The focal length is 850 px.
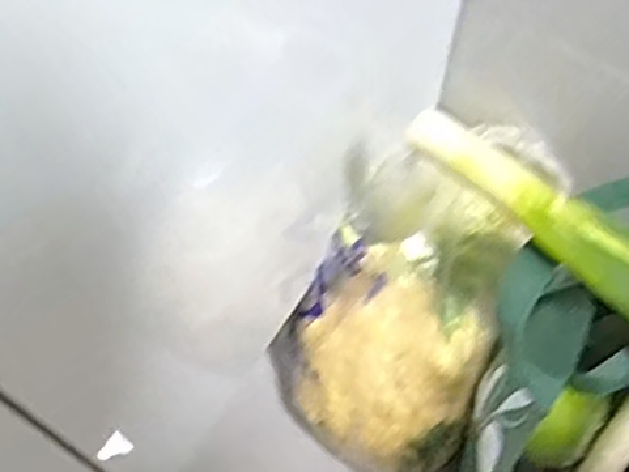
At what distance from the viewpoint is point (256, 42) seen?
2.101ft

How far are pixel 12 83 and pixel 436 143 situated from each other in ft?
1.033

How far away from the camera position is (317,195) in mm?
693

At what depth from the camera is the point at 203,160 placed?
667 millimetres

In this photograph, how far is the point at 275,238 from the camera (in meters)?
0.694

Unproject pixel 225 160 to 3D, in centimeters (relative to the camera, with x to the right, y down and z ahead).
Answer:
(-7.0, -6.0, 67.0)

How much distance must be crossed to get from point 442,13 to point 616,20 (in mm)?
123

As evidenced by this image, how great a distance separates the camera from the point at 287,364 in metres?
0.729

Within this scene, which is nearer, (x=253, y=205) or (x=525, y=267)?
(x=525, y=267)

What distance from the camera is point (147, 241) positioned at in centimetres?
67.3

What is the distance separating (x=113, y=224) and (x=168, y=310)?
0.083 metres

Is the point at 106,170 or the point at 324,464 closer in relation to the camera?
the point at 106,170

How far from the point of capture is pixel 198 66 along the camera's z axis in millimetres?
642

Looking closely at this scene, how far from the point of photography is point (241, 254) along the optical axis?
0.693 m

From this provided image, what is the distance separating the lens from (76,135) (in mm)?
638

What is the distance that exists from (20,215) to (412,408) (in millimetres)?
326

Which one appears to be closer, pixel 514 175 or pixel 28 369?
pixel 514 175

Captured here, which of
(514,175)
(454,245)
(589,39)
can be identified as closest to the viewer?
(514,175)

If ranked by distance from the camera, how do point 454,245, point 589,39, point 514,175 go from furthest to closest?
point 454,245 > point 589,39 > point 514,175

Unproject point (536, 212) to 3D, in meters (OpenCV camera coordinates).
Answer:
(0.131, -0.014, 0.499)

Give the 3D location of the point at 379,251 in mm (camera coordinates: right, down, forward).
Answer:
(50, 12, 649)

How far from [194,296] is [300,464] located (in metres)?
0.170

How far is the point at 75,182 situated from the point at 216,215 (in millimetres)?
111
